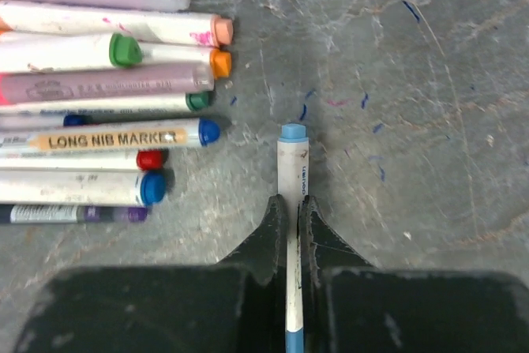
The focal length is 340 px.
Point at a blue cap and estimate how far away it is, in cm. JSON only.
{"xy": [154, 185], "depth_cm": 14.7}
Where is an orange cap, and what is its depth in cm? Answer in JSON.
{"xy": [221, 57], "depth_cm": 13.9}
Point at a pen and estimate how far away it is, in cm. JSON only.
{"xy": [293, 141], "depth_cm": 13.7}
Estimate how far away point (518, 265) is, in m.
0.166
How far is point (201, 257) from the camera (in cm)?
16.6
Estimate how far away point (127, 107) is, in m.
0.140
